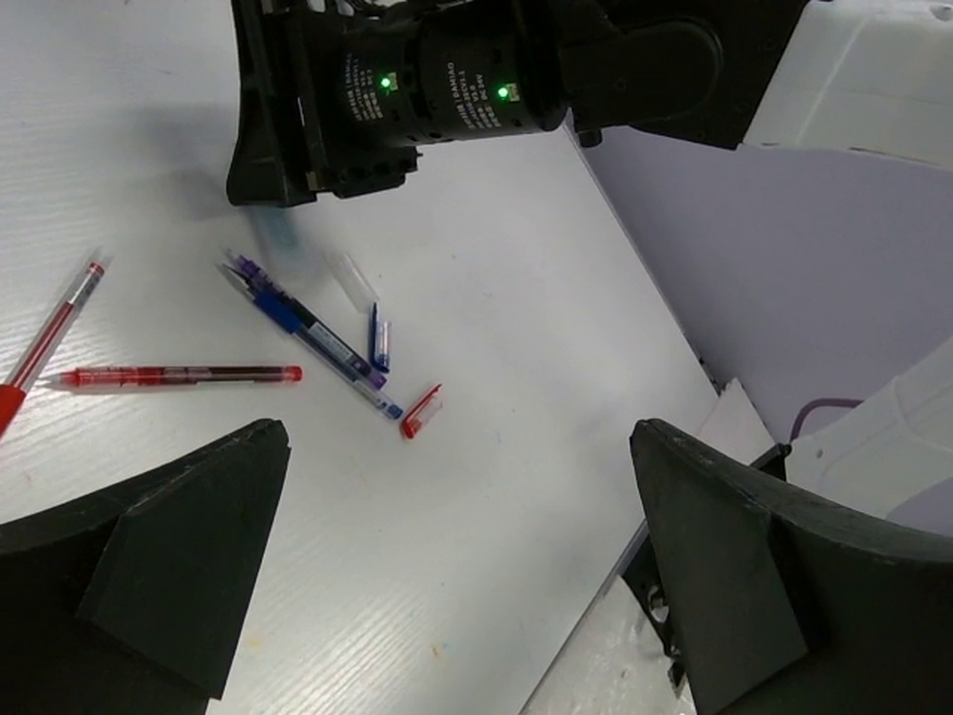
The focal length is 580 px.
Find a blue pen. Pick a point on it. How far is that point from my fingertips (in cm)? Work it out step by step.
Where the fingertips would meet: pixel (457, 429), depth: about 14.9 cm
Blue pen: pixel (265, 301), depth: about 33.7 cm
Ahead = object depth - fingertip depth = 33.7 - 14.9 = 18.8 cm
Right of the fingertips: about -11.9 cm
Down from the fingertips: about -5.3 cm
Straight-line distance = sqrt(ahead^2 + right^2 + down^2) = sqrt(18.8^2 + (-11.9)^2 + (-5.3)^2) = 22.9 cm
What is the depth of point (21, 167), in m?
0.281
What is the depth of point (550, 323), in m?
0.530
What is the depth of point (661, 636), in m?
0.467
